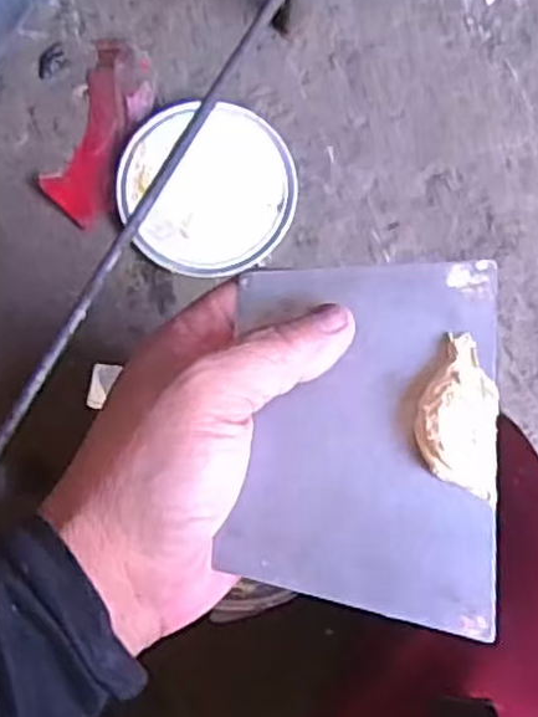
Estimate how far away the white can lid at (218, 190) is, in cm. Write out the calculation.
Endpoints: (114, 188), (299, 188)
Real size ≈ 15.8 cm
Size in pixels = 299 - 114 = 185 px
Focal length ≈ 810 px
Depth = focal length * real size / size in pixels = 810 * 15.8 / 185 = 69.2 cm
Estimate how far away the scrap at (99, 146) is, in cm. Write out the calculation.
Endpoints: (135, 47), (64, 214)
Real size ≈ 16.1 cm
Size in pixels = sqrt((135 - 64)^2 + (214 - 47)^2) = 181 px
Depth = focal length * real size / size in pixels = 810 * 16.1 / 181 = 72.0 cm
